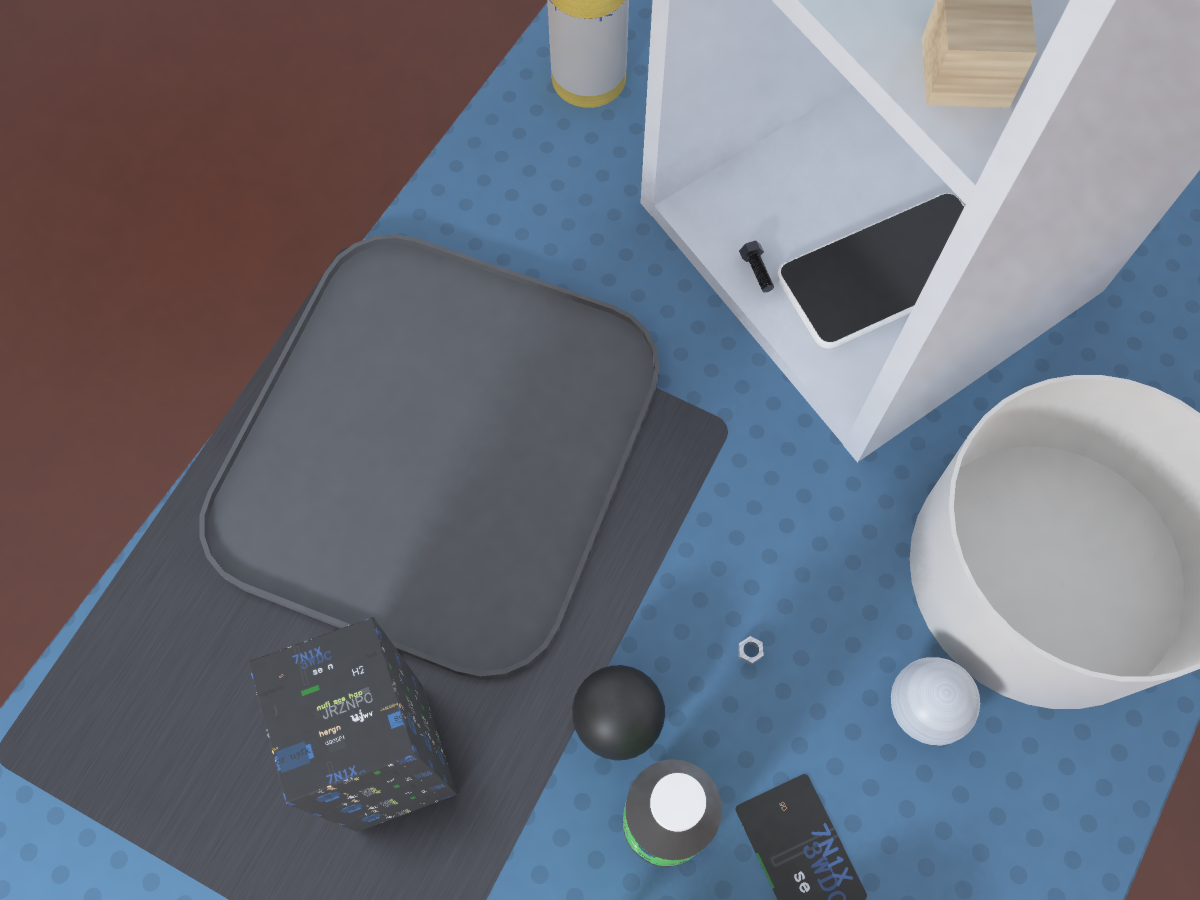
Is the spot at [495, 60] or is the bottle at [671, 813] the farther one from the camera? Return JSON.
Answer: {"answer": "spot at [495, 60]"}
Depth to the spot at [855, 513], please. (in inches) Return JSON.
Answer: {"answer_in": 34.5}
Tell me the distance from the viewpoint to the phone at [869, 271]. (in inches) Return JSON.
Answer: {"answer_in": 36.3}
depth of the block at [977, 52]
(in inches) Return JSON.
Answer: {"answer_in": 22.2}
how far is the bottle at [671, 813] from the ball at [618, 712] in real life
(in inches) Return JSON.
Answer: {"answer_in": 4.4}
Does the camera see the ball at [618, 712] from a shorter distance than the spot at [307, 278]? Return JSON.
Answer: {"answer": true}
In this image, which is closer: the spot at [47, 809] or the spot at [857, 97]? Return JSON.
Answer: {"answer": "spot at [47, 809]"}
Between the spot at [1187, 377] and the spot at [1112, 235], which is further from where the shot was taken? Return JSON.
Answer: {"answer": "spot at [1187, 377]"}
